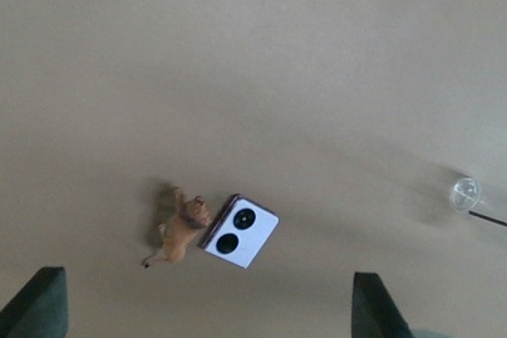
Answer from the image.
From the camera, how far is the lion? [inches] The depth of the lion is 22.7 inches.
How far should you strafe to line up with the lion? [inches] The arm's lateral step to align the jaws with the lion is 2.6 inches to the left.
